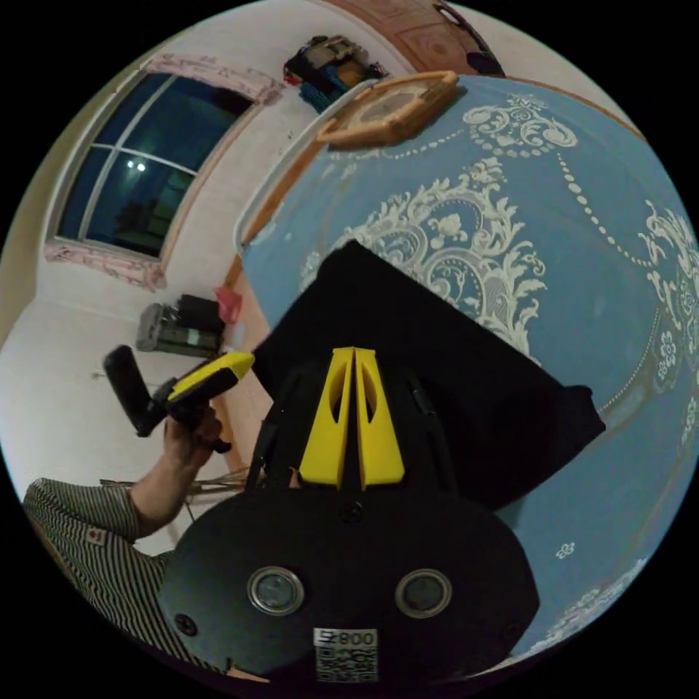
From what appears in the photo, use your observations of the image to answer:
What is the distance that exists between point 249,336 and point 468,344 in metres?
2.959

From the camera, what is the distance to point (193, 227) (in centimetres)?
245.1

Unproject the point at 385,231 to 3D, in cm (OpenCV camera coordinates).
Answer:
(7.8, -29.8, 42.4)

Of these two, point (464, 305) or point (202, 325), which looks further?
point (202, 325)

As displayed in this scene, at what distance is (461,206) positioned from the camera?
313mm

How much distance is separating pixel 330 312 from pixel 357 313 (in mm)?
67

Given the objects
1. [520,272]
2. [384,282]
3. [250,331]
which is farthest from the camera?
[250,331]

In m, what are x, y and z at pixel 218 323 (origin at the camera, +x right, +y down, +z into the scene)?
(-2.550, -0.669, 3.408)

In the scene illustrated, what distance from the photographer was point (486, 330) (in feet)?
0.893

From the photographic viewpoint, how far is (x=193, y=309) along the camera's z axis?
3029 mm

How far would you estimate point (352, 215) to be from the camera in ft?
1.646

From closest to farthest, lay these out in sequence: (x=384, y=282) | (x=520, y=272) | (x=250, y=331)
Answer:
(x=520, y=272) → (x=384, y=282) → (x=250, y=331)

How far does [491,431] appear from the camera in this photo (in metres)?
0.236

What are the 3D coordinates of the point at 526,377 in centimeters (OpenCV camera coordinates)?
(24.4, 2.6, 22.6)

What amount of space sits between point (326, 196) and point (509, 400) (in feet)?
2.622

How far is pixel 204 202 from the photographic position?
7.466 ft

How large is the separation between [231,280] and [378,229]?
4.075 m

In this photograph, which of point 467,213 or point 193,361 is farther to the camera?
point 193,361

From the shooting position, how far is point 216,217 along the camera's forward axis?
2.585 metres

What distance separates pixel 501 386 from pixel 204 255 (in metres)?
4.401

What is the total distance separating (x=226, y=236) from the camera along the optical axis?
9.580 feet

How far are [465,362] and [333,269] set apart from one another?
13.62 inches

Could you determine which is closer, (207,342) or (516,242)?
(516,242)
